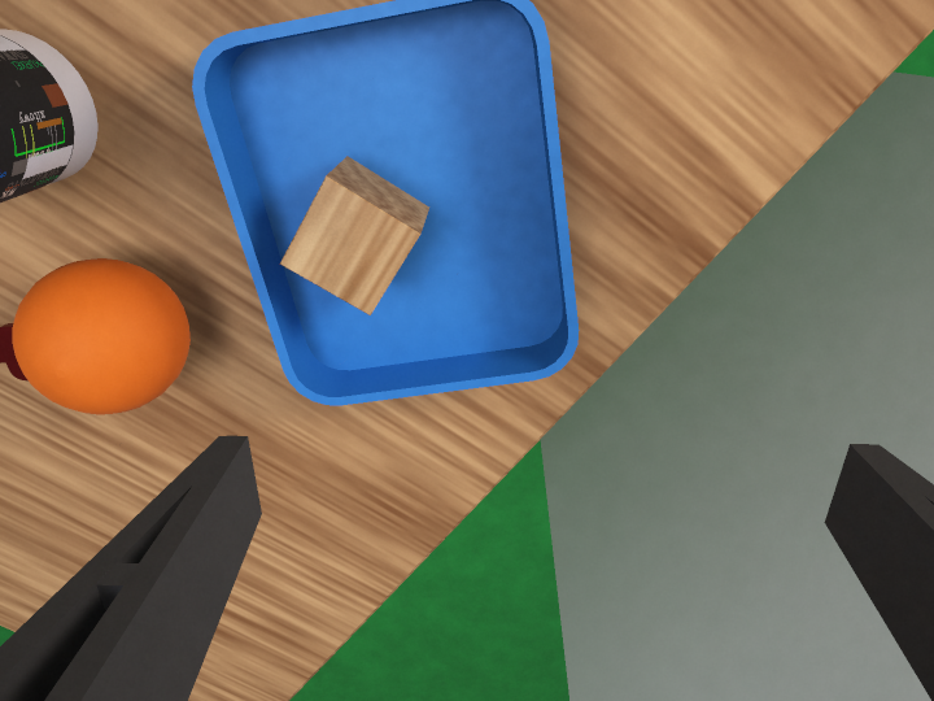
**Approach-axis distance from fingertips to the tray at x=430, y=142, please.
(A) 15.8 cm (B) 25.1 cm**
(A)

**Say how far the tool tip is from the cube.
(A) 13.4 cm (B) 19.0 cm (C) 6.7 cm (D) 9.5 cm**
(A)

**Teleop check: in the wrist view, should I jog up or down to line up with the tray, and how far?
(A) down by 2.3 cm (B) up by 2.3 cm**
(B)

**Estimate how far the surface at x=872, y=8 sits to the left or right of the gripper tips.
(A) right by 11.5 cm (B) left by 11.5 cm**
(A)

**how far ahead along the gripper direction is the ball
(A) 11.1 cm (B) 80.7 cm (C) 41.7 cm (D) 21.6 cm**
(A)

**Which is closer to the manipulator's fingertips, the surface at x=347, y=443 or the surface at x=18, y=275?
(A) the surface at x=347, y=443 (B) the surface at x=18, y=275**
(A)

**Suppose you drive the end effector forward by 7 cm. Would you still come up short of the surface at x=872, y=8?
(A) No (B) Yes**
(B)

